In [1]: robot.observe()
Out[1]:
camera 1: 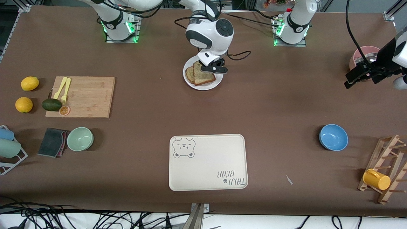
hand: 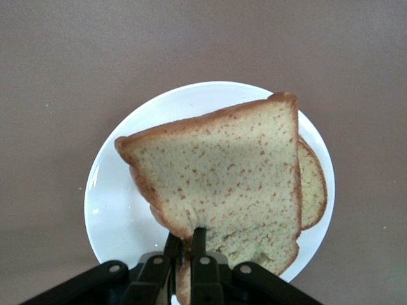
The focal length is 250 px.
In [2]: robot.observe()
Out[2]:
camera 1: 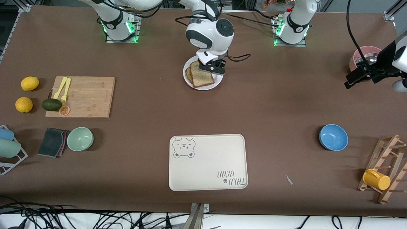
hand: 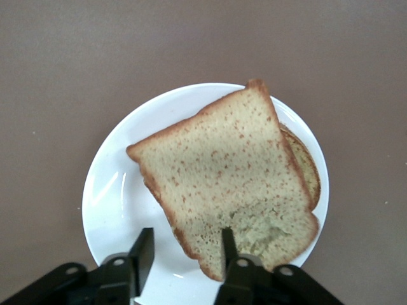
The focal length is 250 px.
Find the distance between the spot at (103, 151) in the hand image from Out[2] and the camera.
approx. 192 mm

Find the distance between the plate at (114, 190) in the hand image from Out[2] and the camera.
approx. 208 mm

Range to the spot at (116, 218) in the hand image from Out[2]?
approx. 213 mm

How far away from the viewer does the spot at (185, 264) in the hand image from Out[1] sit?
approx. 143 mm

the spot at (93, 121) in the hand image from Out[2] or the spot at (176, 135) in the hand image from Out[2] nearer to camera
the spot at (176, 135) in the hand image from Out[2]

